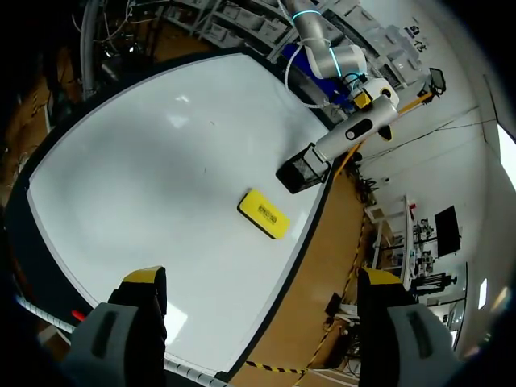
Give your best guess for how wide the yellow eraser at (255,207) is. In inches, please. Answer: Around 2.1 inches across.
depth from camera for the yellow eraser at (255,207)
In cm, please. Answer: Roughly 32.9 centimetres from the viewpoint.
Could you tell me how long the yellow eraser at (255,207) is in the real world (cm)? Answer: 11.1 centimetres.
